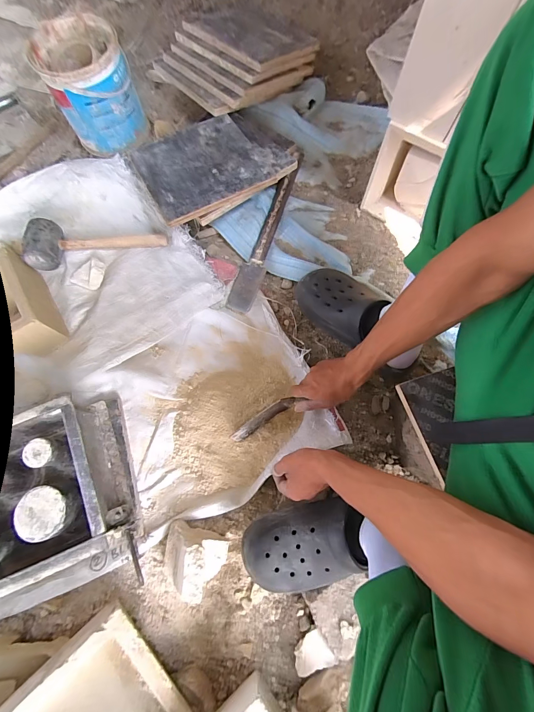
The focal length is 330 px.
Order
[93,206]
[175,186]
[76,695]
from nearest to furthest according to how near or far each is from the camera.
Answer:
[76,695], [175,186], [93,206]

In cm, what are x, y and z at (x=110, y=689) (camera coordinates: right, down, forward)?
(-21.8, 46.4, 45.4)

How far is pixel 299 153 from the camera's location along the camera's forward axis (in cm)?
75.2

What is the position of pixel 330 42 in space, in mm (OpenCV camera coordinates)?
(171, -846, 879)

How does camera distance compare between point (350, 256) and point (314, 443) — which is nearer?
point (314, 443)

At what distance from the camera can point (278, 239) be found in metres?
0.72

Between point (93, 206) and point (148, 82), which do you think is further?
point (148, 82)

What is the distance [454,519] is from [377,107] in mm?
937

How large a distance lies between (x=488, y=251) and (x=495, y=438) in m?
0.19

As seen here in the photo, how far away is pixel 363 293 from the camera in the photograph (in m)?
0.61

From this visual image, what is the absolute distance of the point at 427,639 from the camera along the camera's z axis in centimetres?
26.9

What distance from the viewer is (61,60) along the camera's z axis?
66.6 cm

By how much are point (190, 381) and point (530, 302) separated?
20.79 inches

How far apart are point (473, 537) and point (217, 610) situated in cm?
44.6

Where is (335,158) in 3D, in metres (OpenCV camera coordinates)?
(0.163, -0.469, 0.777)

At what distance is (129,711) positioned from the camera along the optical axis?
1.442 ft

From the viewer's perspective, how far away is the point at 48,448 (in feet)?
1.61

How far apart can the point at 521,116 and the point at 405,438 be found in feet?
1.41

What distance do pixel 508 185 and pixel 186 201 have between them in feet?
1.72

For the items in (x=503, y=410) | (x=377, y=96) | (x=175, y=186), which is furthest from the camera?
(x=377, y=96)

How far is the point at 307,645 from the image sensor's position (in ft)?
1.61

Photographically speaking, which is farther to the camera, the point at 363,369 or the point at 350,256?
the point at 350,256

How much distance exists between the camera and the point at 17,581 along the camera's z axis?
1.441 ft
